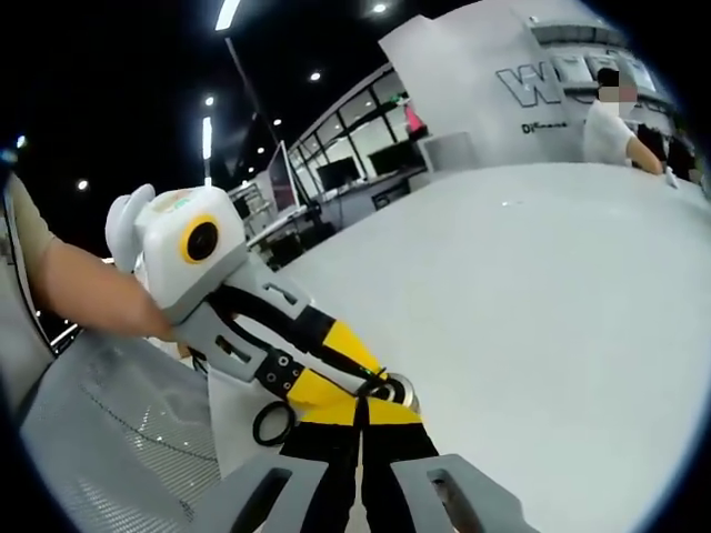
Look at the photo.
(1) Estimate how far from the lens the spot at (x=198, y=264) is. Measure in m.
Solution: 0.112 m
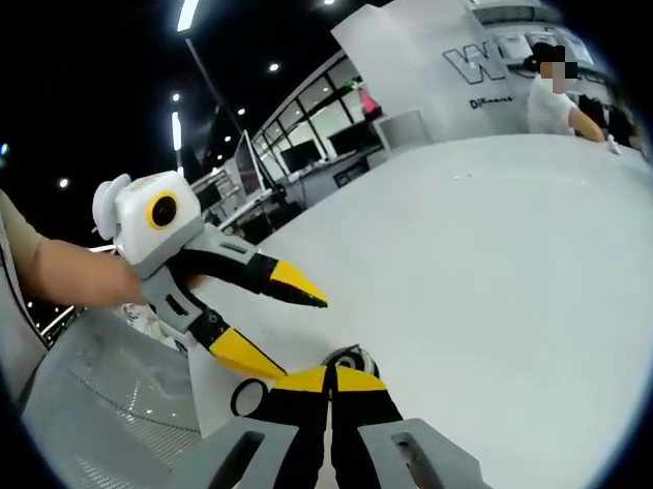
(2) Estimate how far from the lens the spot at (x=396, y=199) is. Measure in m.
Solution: 0.436 m
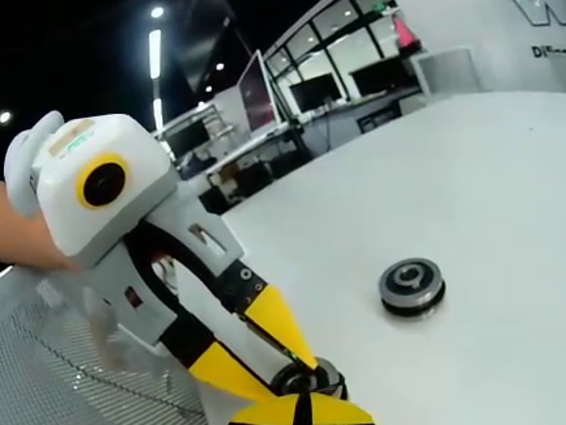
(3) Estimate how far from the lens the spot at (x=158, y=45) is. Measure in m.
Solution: 2.314 m
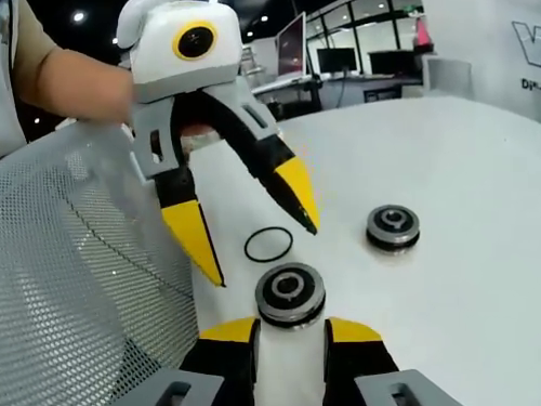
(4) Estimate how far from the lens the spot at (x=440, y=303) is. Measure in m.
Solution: 0.103 m
